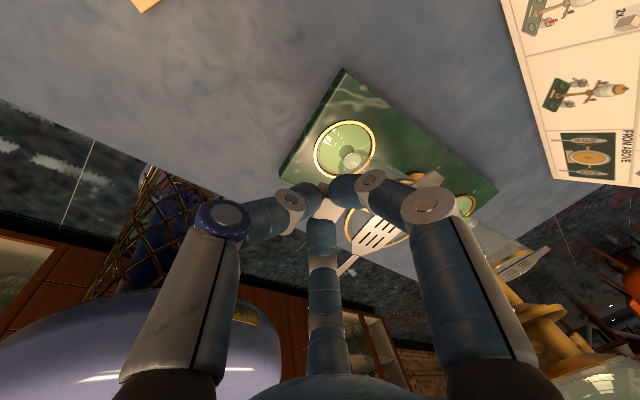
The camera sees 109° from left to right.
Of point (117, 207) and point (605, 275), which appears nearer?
point (117, 207)

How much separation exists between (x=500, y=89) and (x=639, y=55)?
0.366ft

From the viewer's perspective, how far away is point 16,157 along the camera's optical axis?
924mm

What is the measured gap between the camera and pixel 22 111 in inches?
32.94

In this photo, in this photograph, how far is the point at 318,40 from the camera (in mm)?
235

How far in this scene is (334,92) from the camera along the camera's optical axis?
0.25 m

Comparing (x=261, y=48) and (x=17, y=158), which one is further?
(x=17, y=158)

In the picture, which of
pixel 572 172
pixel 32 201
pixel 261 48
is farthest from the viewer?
pixel 32 201

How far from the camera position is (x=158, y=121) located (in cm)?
25.0

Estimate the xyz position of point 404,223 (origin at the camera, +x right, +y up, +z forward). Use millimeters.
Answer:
(31, -9, 85)

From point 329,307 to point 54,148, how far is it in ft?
4.50

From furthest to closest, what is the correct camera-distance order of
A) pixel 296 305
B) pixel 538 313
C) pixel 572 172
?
pixel 296 305 > pixel 572 172 > pixel 538 313

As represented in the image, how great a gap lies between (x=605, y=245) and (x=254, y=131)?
4.64 metres

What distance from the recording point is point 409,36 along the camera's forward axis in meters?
0.25

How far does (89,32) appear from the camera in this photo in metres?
0.20

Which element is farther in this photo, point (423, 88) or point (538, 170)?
point (538, 170)

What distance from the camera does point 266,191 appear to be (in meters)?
0.34

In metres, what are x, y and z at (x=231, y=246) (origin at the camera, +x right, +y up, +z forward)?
(-0.027, -0.014, 0.071)

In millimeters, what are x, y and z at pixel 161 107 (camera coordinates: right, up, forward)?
(-165, 97, 242)

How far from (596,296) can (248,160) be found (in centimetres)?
739.4

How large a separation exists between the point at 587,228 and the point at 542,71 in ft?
11.41

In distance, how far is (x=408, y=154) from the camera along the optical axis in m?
0.33

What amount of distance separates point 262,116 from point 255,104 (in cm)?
1.5
